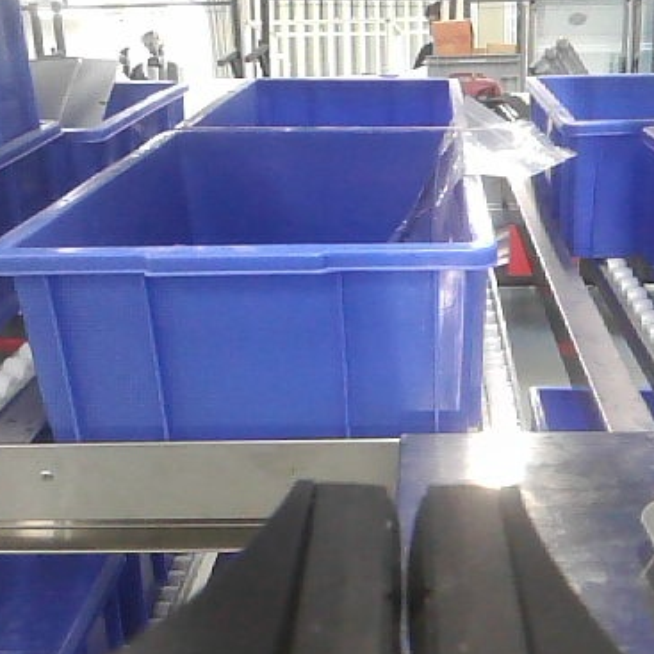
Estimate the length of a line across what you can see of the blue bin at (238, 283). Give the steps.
Real size ≈ 32.0 cm
Opposite edges: (18, 287), (485, 280)
Size in the image = √((485 - 18)² + (287 - 280)²) = 467 px
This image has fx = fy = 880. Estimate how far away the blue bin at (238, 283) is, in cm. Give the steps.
Distance from the camera = focal length · real size / size in the image = 880 · 32.0 / 467 = 60.3 cm
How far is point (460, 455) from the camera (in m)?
0.575
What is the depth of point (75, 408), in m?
0.650
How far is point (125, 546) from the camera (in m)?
0.666
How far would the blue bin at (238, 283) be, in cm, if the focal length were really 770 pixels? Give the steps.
Distance from the camera = focal length · real size / size in the image = 770 · 32.0 / 467 = 52.8 cm
